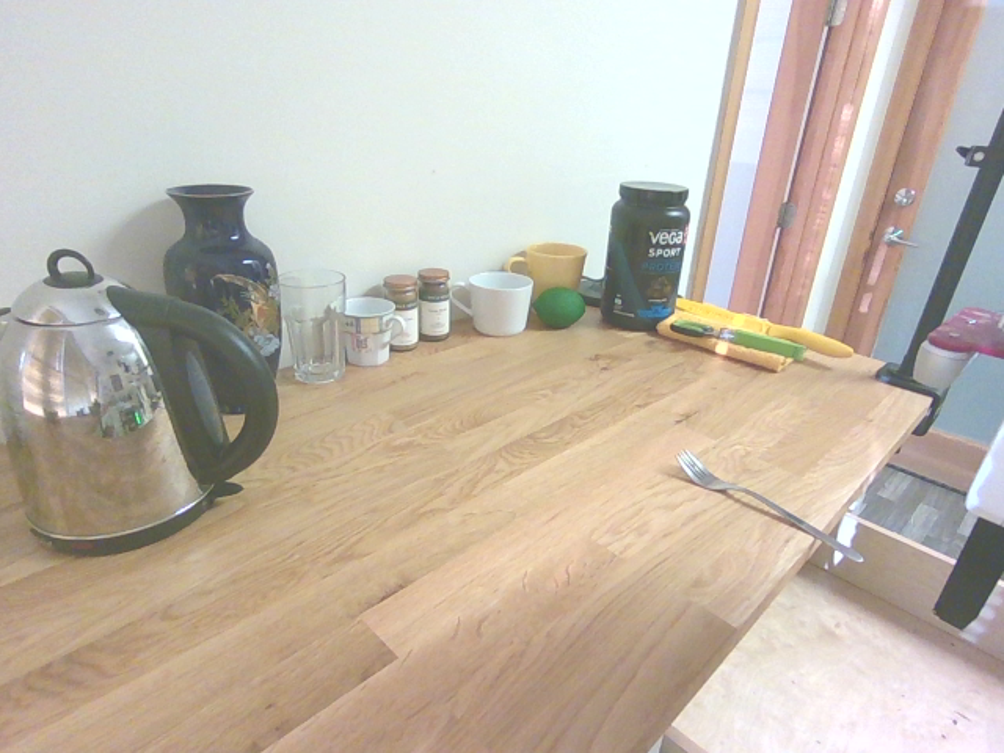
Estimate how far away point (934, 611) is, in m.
0.389
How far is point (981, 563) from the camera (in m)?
0.357
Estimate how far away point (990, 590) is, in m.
0.359
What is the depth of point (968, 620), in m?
0.375
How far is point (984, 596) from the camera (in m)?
0.363
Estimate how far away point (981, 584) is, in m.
0.361
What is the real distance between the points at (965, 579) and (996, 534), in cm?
4.0
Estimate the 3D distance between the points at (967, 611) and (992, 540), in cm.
5.7
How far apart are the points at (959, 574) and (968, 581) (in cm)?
0.5
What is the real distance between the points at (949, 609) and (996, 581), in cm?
3.9
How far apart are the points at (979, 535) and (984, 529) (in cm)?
0.5
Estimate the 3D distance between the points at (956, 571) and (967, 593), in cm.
1.5
